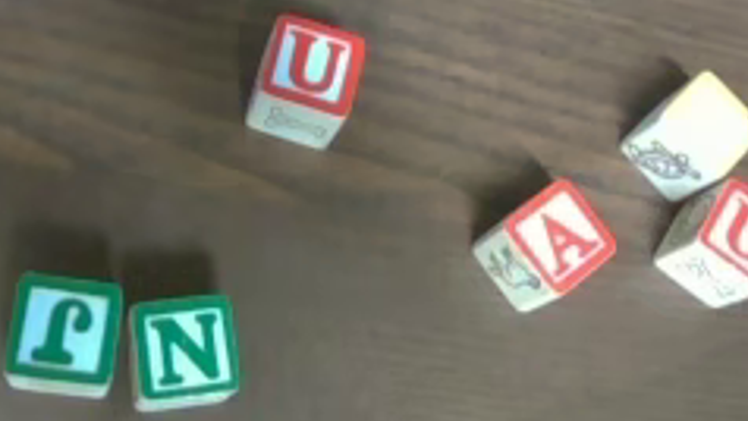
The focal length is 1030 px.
How wide is the red-lettered cube @ (x=545, y=249), so I know how far to open the claw?
4.1 centimeters
